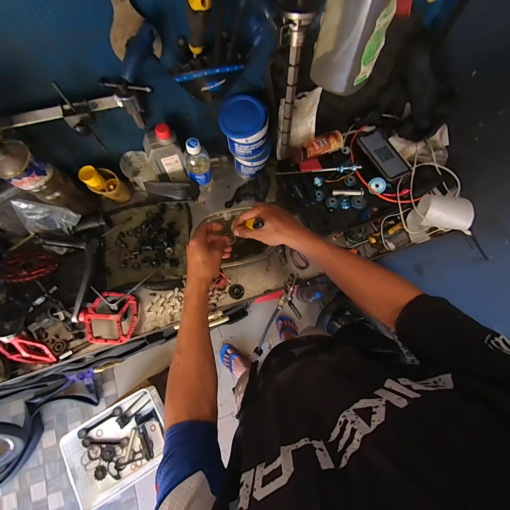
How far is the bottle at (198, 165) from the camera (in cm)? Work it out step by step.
Opposite edges: (194, 137), (202, 192)
True span across the view ≈ 14.0 cm
Span in the image = sqrt((202 - 194)^2 + (192 - 137)^2) = 56 px
Focal length ≈ 250 px
Distance from the camera = focal length * true span / span in the image = 250 * 14.0 / 56 = 62.5 cm
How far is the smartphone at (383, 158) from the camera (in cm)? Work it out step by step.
Opposite edges: (363, 133), (400, 177)
True span across the view ≈ 15.0 cm
Span in the image = sqrt((400 - 363)^2 + (177 - 133)^2) = 57 px
Distance from the camera = focal length * true span / span in the image = 250 * 15.0 / 57 = 65.8 cm
